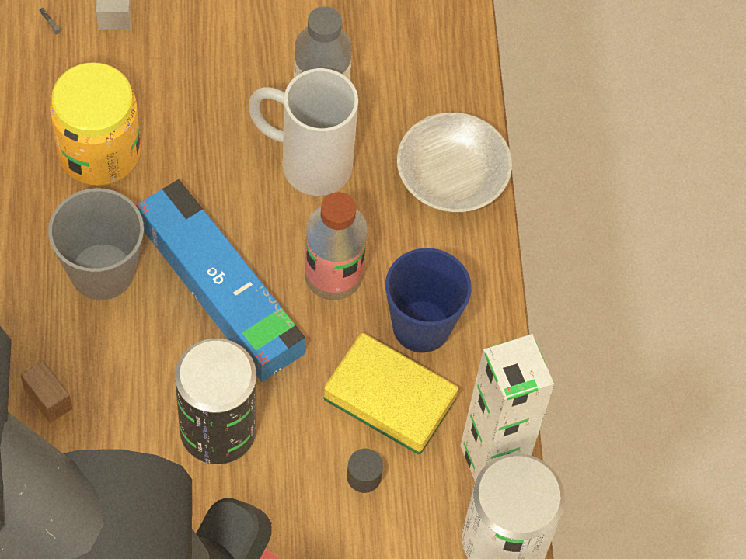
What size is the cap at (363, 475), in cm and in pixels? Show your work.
Actual size ≈ 3.7 cm
Endpoints: (362, 492), (367, 449)
Size in pixels = sqrt((367 - 362)^2 + (492 - 449)^2) = 43 px
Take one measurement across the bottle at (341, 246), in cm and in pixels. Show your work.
Actual size ≈ 5.0 cm
Endpoints: (306, 243), (364, 248)
Size in pixels = sqrt((364 - 306)^2 + (248 - 243)^2) = 58 px
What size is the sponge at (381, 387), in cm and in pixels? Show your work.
Actual size ≈ 10.2 cm
Endpoints: (339, 363), (441, 422)
Size in pixels = sqrt((441 - 339)^2 + (422 - 363)^2) = 118 px
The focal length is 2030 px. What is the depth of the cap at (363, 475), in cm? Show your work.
Distance from the camera = focal length * actual size / size in pixels = 2030 * 3.7 / 43 = 174.7 cm
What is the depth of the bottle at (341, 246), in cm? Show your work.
Distance from the camera = focal length * actual size / size in pixels = 2030 * 5.0 / 58 = 175.0 cm
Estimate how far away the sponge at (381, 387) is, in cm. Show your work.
Distance from the camera = focal length * actual size / size in pixels = 2030 * 10.2 / 118 = 175.5 cm
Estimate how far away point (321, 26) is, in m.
1.793
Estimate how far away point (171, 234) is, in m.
1.807
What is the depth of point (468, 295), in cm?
174.6
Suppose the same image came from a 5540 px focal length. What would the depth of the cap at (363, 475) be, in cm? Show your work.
Distance from the camera = focal length * actual size / size in pixels = 5540 * 3.7 / 43 = 476.7 cm
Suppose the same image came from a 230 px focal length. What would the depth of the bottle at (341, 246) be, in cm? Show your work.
Distance from the camera = focal length * actual size / size in pixels = 230 * 5.0 / 58 = 19.8 cm
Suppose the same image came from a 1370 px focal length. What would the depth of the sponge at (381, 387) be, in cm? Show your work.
Distance from the camera = focal length * actual size / size in pixels = 1370 * 10.2 / 118 = 118.4 cm
